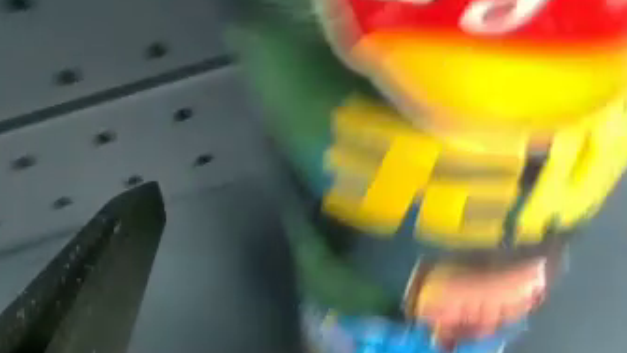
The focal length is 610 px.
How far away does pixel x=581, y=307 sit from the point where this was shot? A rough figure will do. 0.17 m
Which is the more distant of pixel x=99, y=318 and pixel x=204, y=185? pixel x=204, y=185
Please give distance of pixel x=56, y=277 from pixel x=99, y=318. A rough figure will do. 0.01 m
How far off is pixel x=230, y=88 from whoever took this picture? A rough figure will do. 0.19 m
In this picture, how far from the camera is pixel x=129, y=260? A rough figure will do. 0.11 m
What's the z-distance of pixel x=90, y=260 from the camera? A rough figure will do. 0.10 m
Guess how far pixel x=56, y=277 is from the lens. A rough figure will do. 0.10 m
